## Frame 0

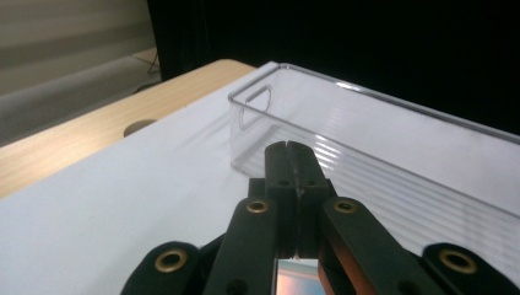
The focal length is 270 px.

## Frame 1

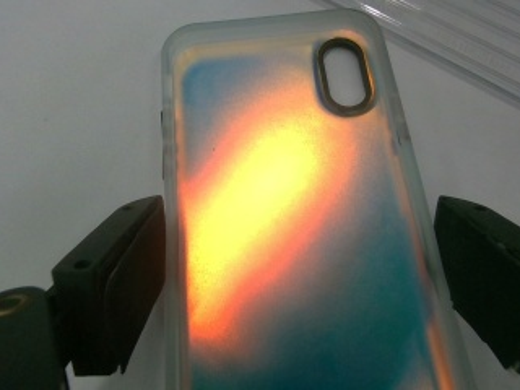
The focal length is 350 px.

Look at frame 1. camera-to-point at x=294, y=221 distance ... 8.7 cm.
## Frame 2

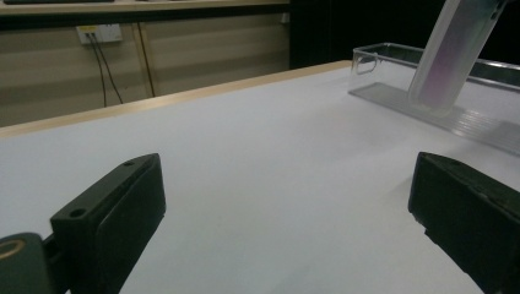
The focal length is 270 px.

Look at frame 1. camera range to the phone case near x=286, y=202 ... 8.8 cm.
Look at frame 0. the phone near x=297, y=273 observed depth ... 17.3 cm.
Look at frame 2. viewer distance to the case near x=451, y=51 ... 22.3 cm.
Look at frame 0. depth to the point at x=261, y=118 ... 19.7 cm.
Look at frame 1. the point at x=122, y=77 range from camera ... 12.1 cm.
